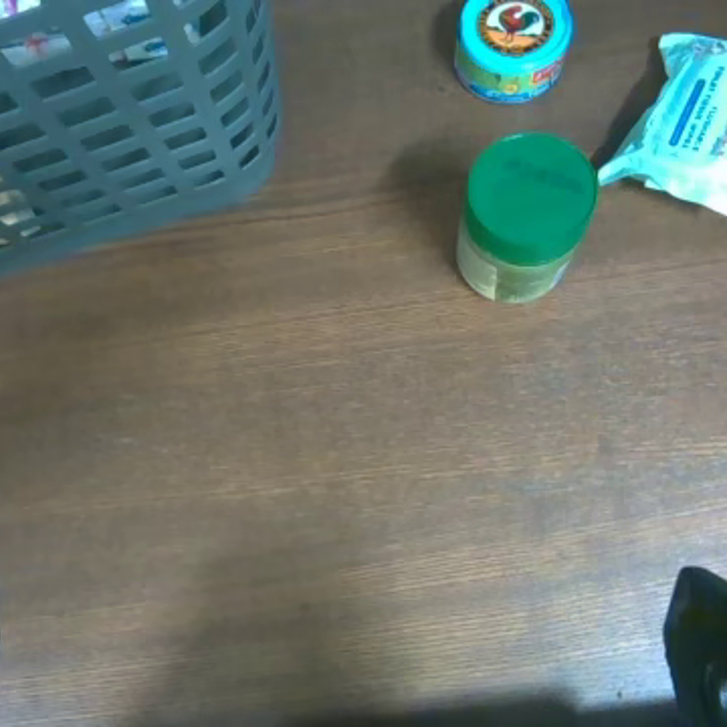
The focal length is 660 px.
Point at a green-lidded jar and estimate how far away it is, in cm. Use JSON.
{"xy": [534, 188], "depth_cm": 33.6}
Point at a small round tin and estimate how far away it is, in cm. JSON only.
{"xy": [515, 31], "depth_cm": 42.5}
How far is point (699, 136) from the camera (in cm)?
38.8
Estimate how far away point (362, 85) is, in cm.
46.5
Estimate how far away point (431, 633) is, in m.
0.361
